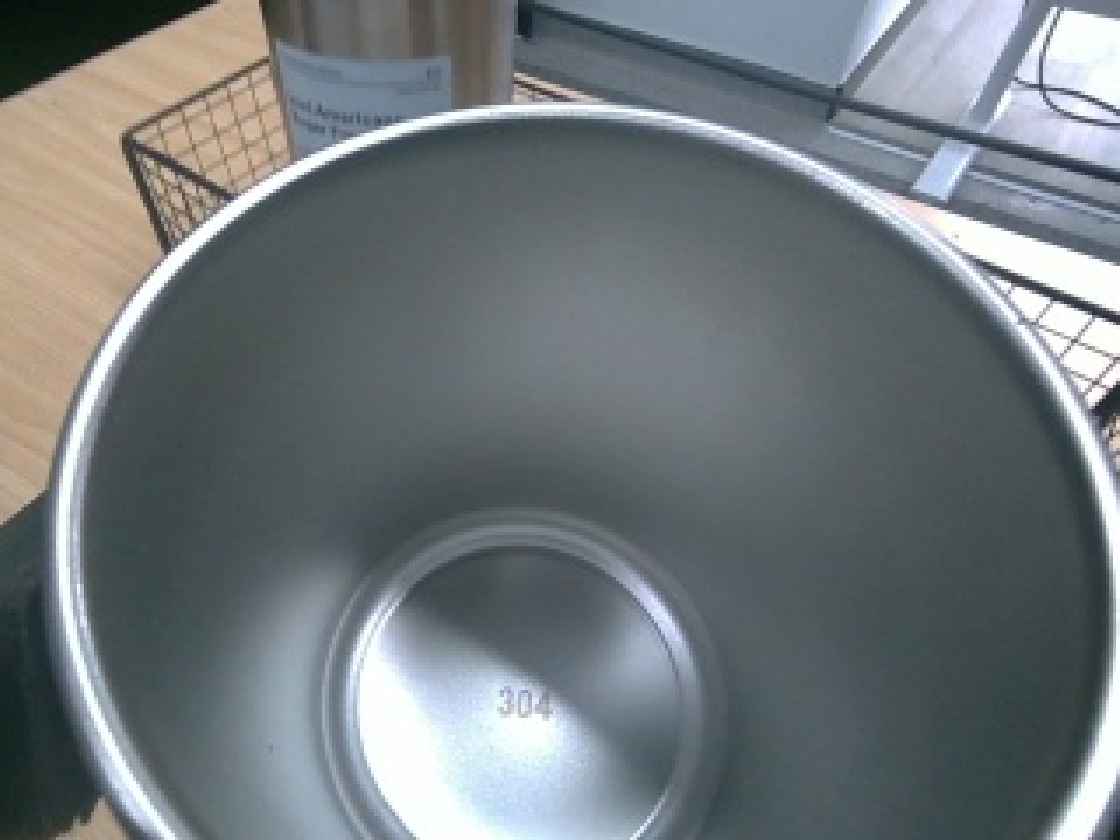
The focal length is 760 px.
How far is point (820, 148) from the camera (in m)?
1.588
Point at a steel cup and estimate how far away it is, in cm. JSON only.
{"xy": [586, 509], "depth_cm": 12.6}
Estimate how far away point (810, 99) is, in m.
1.691
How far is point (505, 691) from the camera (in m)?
0.117
